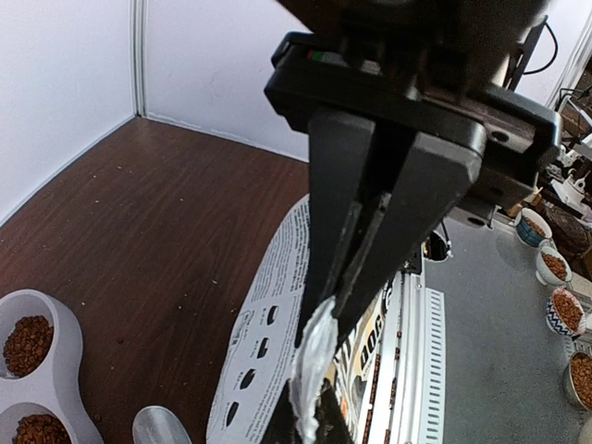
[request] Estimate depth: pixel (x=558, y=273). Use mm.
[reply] around 551 mm
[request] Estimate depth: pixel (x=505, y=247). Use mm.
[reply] around 663 mm
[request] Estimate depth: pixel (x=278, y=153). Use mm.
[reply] around 792 mm
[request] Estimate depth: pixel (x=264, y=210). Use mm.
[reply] around 582 mm
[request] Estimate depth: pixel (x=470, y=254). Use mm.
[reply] around 613 mm
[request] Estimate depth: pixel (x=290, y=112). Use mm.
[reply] around 105 mm
